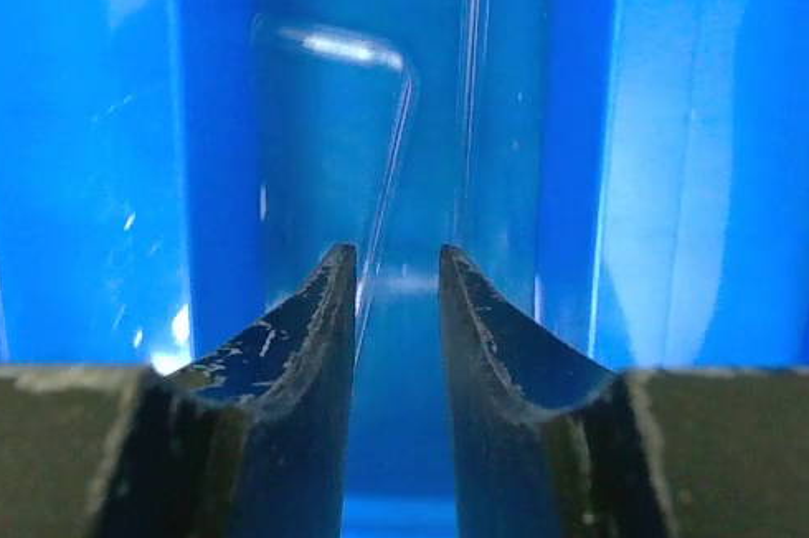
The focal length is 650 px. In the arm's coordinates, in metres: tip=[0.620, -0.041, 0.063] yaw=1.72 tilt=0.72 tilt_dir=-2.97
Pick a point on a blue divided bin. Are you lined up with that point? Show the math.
Blue divided bin: at (590, 32)
Spot straight below the gripper: (404, 227)
Offset right in the picture ≈ 0.041 m
Offset up in the picture ≈ 0.050 m
Picture right, in the arm's axes = (cos(yaw), sin(yaw)) = (cos(1.72), sin(1.72)) = (-0.149, 0.989)
Picture up, in the arm's axes = (-sin(yaw), cos(yaw)) = (-0.989, -0.149)
Move = offset right * picture right + offset up * picture up = 0.041 * (-0.149, 0.989) + 0.050 * (-0.989, -0.149) = (-0.056, 0.033) m
Target = tip + move = (0.620, -0.041) + (-0.056, 0.033) = (0.564, -0.008) m
Length of the move = sqrt((-0.056)^2 + 0.033^2) = 0.065 m
Lined up (within 0.02 m)? 0.065 >= 0.02, so no
